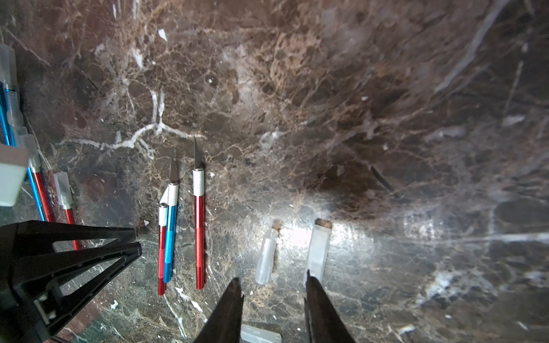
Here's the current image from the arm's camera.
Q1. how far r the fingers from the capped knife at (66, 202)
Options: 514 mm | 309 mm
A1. 309 mm

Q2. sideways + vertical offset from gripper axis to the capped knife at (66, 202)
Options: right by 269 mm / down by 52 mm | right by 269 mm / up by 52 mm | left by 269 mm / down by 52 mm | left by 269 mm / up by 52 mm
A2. left by 269 mm / down by 52 mm

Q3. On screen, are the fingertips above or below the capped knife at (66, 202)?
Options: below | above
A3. below

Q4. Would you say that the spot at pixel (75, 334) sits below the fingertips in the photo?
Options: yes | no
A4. yes

